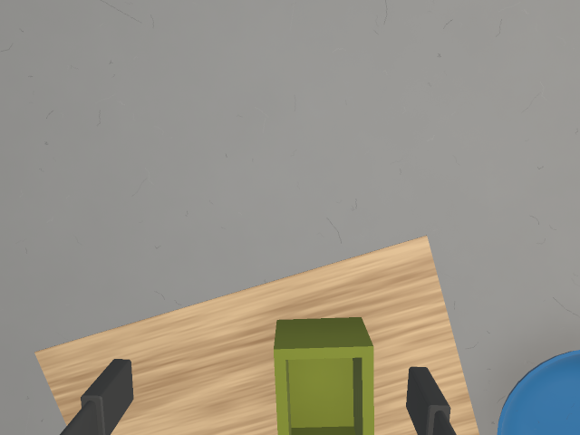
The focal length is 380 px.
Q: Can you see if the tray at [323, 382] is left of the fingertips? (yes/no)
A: No.
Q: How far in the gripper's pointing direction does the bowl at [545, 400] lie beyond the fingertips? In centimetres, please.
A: 13.8 centimetres.
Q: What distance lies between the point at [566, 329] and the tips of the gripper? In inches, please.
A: 10.5 inches.
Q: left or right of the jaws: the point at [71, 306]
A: Left.
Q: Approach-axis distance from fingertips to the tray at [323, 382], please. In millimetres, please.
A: 137 millimetres.
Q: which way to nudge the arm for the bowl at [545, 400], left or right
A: Right.
